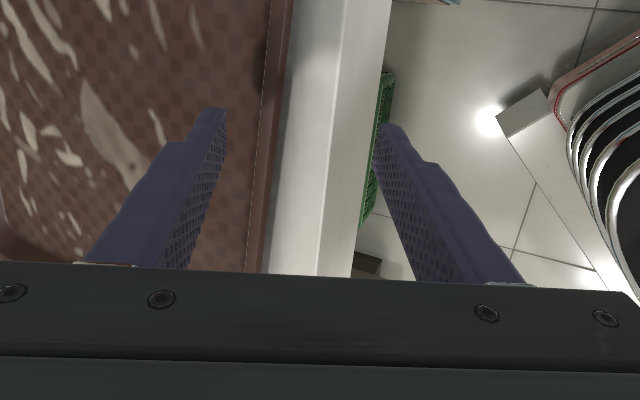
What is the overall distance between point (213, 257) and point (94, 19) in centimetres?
18.2

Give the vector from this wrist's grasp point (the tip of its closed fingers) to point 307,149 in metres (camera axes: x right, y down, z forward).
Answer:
(0.001, 0.000, 0.047)

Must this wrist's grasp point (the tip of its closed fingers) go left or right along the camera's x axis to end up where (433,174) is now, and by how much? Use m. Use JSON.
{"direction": "right", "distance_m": 0.051}

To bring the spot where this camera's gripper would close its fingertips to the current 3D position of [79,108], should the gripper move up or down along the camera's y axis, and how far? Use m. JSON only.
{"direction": "up", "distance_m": 0.038}

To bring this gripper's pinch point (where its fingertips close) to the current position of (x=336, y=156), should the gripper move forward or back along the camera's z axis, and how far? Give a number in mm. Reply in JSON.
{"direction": "forward", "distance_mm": 56}

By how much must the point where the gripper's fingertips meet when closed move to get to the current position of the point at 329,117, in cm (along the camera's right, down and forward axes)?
(1.4, -1.7, 3.4)

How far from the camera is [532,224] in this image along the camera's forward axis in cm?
109.4

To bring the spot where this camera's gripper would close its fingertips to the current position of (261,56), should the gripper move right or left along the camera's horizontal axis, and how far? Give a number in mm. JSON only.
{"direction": "left", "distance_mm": 25}

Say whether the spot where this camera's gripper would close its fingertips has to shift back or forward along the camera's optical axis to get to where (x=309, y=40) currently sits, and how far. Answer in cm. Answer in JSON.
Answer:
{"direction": "forward", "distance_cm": 2.3}

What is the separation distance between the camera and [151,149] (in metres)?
0.30

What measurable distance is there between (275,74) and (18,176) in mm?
292

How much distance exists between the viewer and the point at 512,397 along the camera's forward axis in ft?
0.20

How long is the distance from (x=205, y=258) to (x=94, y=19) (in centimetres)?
18.1

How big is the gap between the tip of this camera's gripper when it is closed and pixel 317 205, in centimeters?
6.8

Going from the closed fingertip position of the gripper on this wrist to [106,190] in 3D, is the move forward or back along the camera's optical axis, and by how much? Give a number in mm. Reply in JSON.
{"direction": "forward", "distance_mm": 126}

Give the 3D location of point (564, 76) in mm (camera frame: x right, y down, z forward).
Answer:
(511, -258, 865)

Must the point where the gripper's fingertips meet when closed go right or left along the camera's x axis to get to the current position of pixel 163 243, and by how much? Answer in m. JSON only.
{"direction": "left", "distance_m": 0.030}

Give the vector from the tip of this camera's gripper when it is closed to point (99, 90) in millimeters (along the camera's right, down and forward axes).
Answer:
(-149, -48, 91)

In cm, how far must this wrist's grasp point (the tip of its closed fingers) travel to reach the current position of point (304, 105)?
4.5

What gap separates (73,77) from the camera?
302 millimetres
